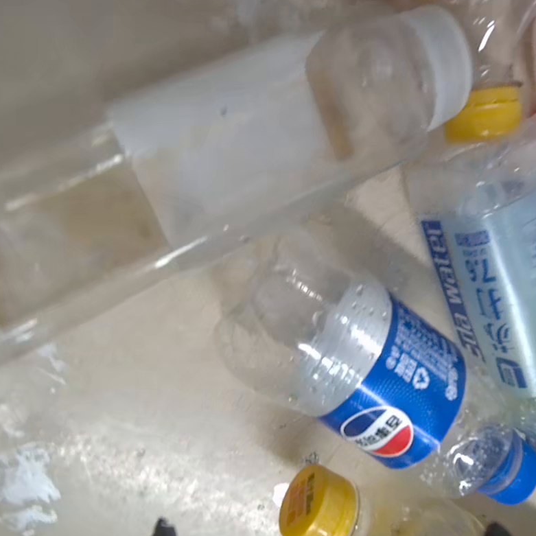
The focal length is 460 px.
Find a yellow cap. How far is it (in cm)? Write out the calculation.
Position in the image: (320, 506)
Endpoints: (286, 496), (353, 529)
Size in pixels = sqrt((353 - 286)^2 + (529 - 496)^2) = 75 px
Actual size: about 2.9 cm
Depth = focal length * actual size / size in pixels = 460 * 2.9 / 75 = 17.8 cm
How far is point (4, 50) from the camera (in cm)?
16.0
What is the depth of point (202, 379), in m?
0.197
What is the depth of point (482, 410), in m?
0.179
